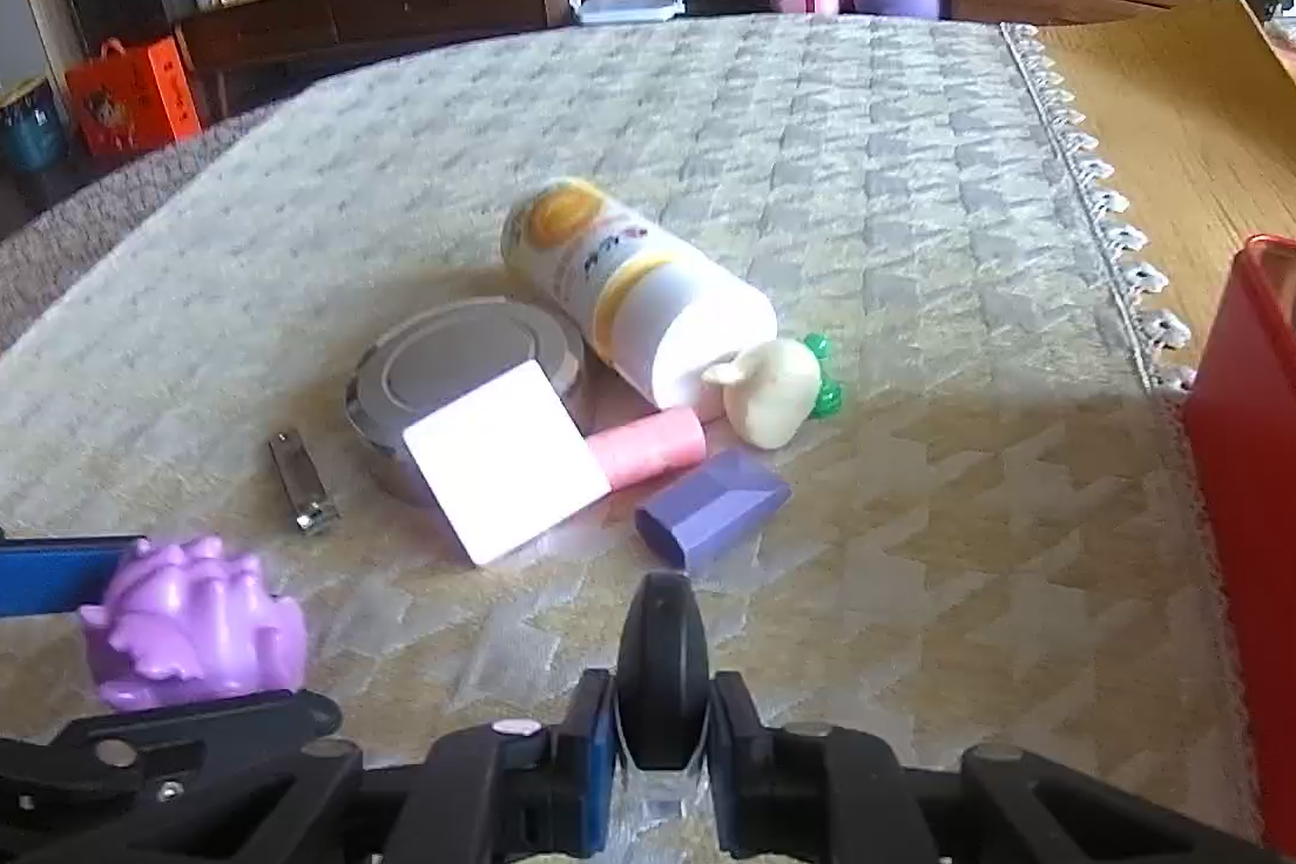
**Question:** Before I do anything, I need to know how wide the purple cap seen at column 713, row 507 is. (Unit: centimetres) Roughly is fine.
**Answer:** 2 cm

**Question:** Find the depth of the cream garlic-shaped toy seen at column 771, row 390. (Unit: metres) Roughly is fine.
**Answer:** 0.24 m

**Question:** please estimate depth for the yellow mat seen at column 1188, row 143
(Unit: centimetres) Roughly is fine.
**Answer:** 40 cm

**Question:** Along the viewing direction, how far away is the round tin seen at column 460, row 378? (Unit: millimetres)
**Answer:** 251 mm

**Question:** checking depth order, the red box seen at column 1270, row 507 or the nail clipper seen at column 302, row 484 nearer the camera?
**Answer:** the red box

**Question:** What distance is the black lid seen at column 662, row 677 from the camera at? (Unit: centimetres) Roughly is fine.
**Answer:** 12 cm

